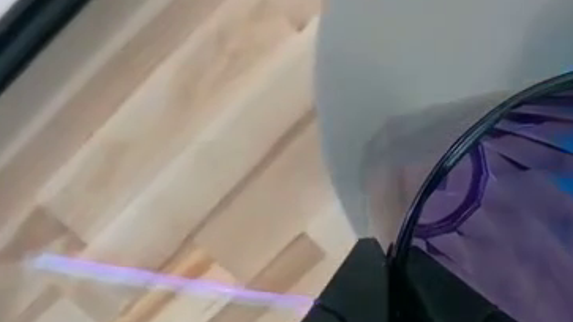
1. Which is closer: the spot at (355, 311), the spot at (84, 128)?
The spot at (355, 311).
2. Find how much deeper the spot at (289, 281) is than the spot at (567, 235) in this image.
18.0 cm.
3. From this vantage point, how far off is the spot at (22, 164)?
30.6 cm.
4. camera to the spot at (341, 288) distance pls
8.1 cm.
5. Could you estimate how far the spot at (311, 116) is from the camera?
29.4 cm.
6. So how far is the spot at (84, 128) from the spot at (311, 116)?
12.7 cm.
